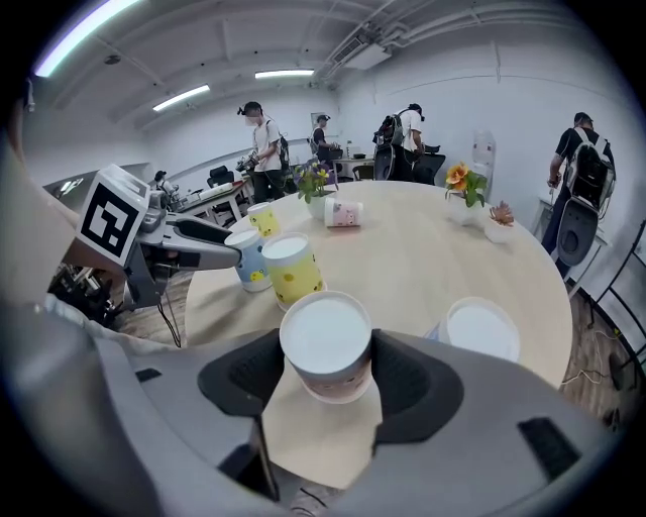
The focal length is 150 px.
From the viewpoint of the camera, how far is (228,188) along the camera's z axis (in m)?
1.32

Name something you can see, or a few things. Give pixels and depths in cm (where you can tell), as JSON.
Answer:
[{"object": "pink cup", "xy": [326, 347], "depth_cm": 7.3}, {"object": "pale cup", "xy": [480, 328]}]

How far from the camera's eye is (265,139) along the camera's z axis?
1.52m

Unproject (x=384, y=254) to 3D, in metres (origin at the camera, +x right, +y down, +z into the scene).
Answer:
(0.100, -0.002, 0.260)

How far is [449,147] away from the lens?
1642 millimetres

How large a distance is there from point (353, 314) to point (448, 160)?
9.495ft

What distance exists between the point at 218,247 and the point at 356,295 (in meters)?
0.19

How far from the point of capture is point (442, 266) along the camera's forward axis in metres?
0.21

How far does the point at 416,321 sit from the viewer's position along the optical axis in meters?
0.15

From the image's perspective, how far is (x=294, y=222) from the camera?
42.6 centimetres

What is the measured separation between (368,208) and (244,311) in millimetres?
414

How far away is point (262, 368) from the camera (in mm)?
66

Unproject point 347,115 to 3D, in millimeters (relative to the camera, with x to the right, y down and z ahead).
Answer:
(568, -3916, 3354)

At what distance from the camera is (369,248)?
27.9cm

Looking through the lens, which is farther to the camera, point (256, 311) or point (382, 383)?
point (256, 311)

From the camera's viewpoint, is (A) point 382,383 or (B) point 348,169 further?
(B) point 348,169

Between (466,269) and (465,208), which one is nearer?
(466,269)

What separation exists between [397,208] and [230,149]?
4821mm
